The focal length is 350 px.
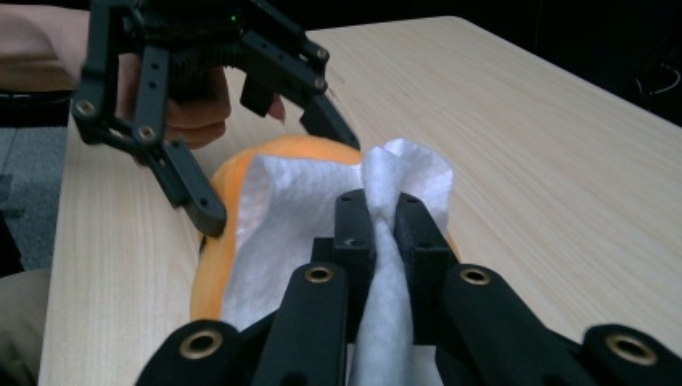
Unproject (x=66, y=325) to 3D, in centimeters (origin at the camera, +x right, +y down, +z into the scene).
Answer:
(-15.5, 7.5, 19.6)

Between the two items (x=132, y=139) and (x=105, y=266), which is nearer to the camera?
(x=132, y=139)

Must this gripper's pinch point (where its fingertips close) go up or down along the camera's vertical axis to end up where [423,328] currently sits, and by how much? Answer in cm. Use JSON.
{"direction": "down", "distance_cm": 2.3}

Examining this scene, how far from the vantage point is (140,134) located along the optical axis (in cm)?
13.8

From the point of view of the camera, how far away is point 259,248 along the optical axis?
0.109 metres

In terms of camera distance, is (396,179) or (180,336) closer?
(180,336)

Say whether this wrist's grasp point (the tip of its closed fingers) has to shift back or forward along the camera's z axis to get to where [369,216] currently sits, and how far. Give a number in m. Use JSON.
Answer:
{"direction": "back", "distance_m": 0.022}

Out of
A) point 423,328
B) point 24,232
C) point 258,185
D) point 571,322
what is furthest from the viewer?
point 24,232

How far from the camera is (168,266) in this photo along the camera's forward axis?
227 mm

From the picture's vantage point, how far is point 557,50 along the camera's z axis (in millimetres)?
1400

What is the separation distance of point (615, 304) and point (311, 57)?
0.245 metres

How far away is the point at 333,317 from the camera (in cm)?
5.7

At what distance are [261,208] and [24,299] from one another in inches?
12.33

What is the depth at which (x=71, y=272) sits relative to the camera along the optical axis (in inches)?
8.67

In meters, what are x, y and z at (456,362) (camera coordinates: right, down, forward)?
(0.020, 0.029, 0.060)

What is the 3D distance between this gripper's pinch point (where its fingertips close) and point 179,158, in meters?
0.080

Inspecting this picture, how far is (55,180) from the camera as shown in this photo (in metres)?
1.245

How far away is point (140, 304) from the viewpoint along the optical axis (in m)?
0.207

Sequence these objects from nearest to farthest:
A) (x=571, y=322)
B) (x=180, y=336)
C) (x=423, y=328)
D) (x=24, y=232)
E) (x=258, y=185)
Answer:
1. (x=180, y=336)
2. (x=423, y=328)
3. (x=258, y=185)
4. (x=571, y=322)
5. (x=24, y=232)

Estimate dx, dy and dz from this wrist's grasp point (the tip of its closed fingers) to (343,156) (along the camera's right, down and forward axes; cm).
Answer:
(-0.8, -2.2, 3.5)

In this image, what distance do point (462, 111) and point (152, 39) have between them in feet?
1.060

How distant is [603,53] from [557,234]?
1.504 meters

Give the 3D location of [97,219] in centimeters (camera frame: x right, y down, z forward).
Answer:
(-17.7, 1.9, 25.2)

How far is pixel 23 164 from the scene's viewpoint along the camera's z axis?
1.299m

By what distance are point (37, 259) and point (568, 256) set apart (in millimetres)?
1303

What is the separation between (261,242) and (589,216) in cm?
28.4

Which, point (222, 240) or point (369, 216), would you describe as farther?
point (222, 240)
